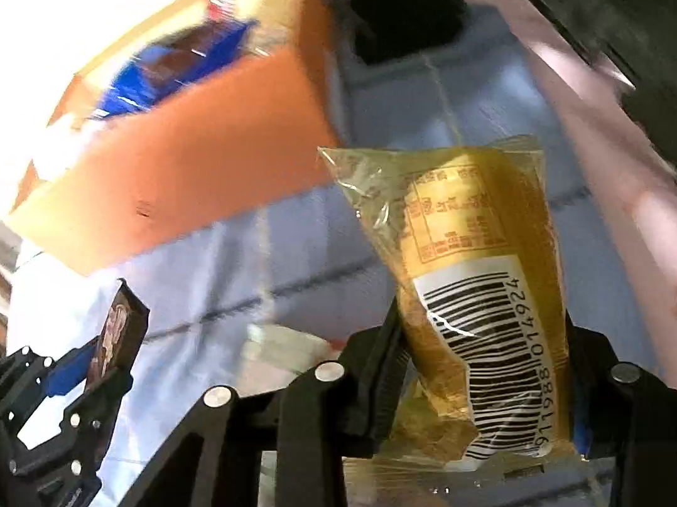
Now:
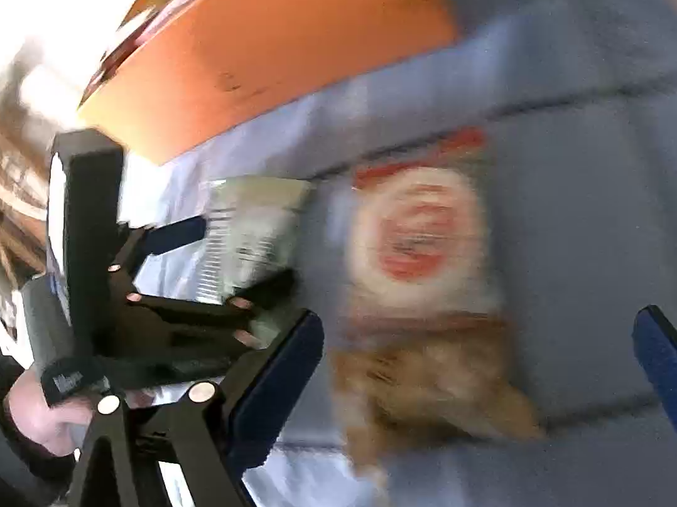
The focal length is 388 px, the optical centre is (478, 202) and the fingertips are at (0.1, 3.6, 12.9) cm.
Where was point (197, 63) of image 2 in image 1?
[119, 189]
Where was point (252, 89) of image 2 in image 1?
[167, 216]
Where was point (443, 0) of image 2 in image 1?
[337, 136]
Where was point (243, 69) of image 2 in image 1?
[159, 198]
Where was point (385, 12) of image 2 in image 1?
[284, 149]
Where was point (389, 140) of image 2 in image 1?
[293, 276]
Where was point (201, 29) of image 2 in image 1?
[122, 160]
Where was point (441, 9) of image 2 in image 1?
[335, 145]
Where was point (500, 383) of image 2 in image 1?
[407, 488]
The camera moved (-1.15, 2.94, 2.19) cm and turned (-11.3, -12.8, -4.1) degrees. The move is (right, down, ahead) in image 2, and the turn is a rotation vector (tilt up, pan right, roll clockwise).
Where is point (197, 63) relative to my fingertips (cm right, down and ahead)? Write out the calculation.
Match in image 1: (119, 189)
Lens distortion: too large to triangulate
Depth: about 19.4 cm
Right of the camera: about -18.6 cm
Down from the camera: about -9.2 cm
Offset = (right, down, depth) - fingertips = (-18.6, -9.2, 19.4) - (0.1, 3.6, 12.9) = (-18.7, -12.8, 6.5) cm
Would closing now pinch that exact spot? no
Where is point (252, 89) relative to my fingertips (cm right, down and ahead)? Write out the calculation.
Match in image 1: (167, 216)
Lens distortion: too large to triangulate
Depth: about 23.3 cm
Right of the camera: about -16.1 cm
Down from the camera: about -8.1 cm
Offset = (right, down, depth) - fingertips = (-16.1, -8.1, 23.3) - (0.1, 3.6, 12.9) = (-16.2, -11.7, 10.4) cm
Would closing now pinch that exact spot? no
